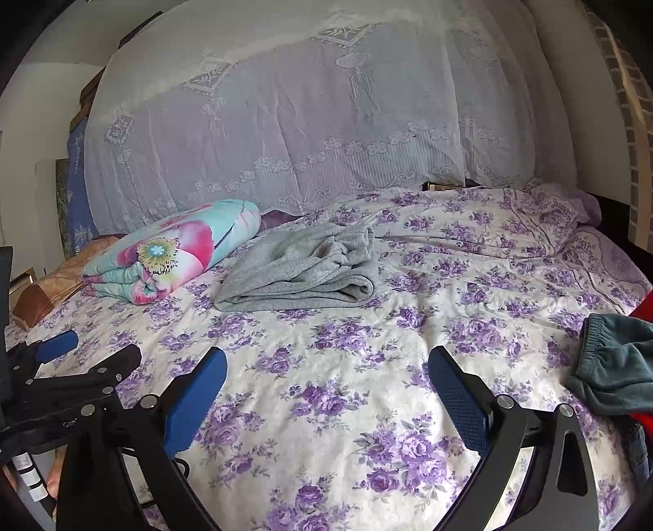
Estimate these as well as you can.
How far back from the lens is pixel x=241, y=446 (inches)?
6.1
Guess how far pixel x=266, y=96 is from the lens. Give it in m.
0.571
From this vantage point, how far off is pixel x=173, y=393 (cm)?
7.2
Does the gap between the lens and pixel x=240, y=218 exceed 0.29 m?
Yes.
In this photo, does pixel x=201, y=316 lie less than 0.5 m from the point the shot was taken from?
Yes.
